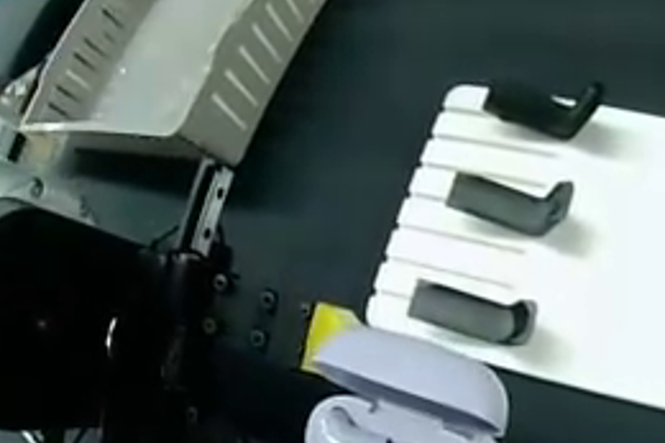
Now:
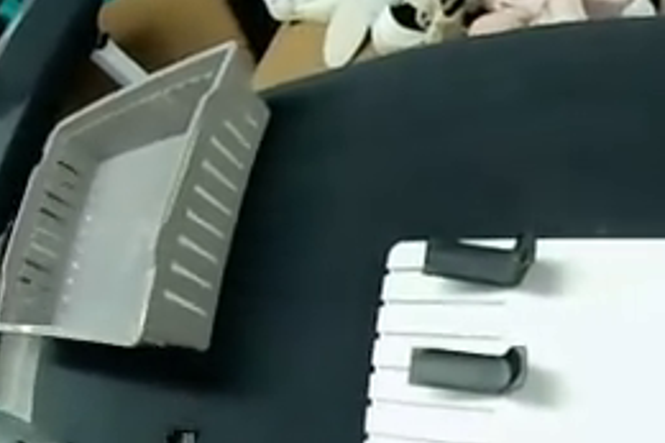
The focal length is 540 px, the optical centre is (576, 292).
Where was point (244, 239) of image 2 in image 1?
[299, 69]
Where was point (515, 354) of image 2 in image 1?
[559, 190]
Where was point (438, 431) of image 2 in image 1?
[462, 263]
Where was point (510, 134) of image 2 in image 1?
[587, 13]
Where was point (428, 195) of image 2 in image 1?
[494, 52]
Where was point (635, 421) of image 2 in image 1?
[661, 287]
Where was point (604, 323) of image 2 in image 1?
[648, 190]
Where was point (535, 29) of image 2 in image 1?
out of view
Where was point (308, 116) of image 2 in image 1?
out of view
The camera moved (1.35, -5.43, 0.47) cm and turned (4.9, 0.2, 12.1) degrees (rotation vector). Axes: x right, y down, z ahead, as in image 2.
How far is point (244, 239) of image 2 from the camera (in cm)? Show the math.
Same point in image 1: (299, 69)
Lens distortion: too large to triangulate
Depth by eye ≈ 36.0 cm
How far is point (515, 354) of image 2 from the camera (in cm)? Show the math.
Same point in image 1: (559, 190)
Lens distortion: small
With the camera's turn undone = (559, 190) rotated by (-4.9, -0.2, -12.1) degrees = (541, 243)
Parallax in y = 243 - 354 = -111 px
Pixels from centre = 243 - 292 = -49 px
Depth = (focal length · move down - pixels from centre · move ahead) / parallax = (540 · (-5.43) - (-49) · 0.47) / (-111) = (-2932.2 - (-23.03)) / (-111) = -2909.17 / (-111) = 26.2 cm
